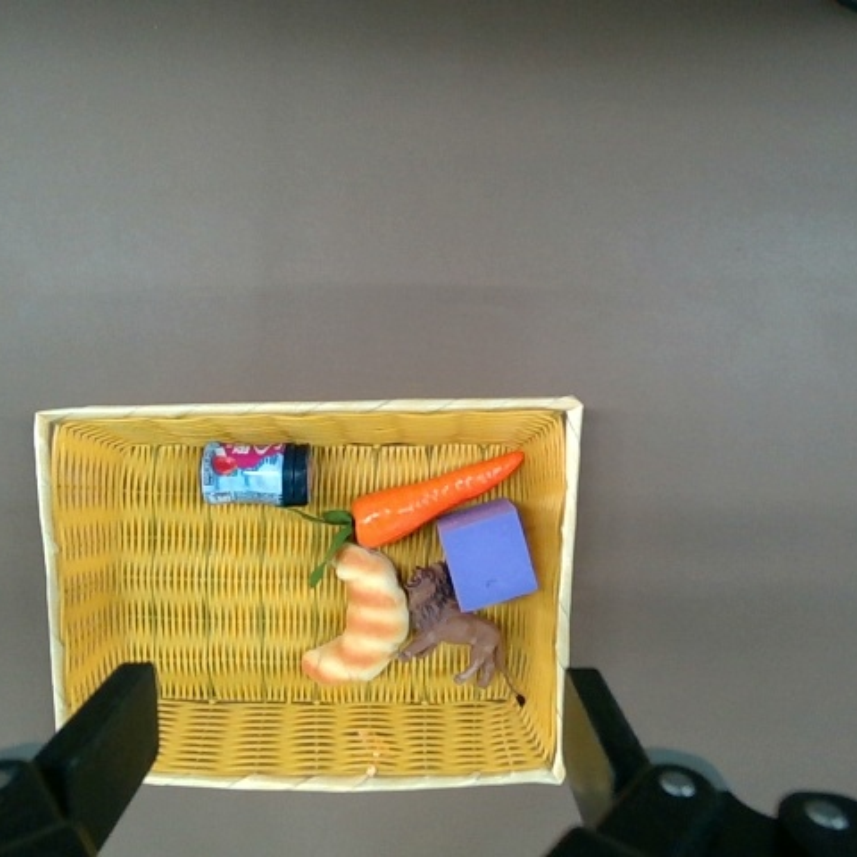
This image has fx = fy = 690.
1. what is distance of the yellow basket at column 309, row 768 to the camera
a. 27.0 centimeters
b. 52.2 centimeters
b.
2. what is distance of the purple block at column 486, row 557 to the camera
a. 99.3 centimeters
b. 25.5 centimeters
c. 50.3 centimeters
c.
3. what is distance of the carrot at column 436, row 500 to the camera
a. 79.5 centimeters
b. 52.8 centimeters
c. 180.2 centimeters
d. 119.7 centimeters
b.
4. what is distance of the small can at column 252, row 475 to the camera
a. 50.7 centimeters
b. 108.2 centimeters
a.
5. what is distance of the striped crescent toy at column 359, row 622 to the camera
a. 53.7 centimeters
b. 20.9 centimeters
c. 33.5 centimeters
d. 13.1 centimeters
a.
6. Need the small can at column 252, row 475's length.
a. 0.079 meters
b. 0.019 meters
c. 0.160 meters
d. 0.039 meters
a.
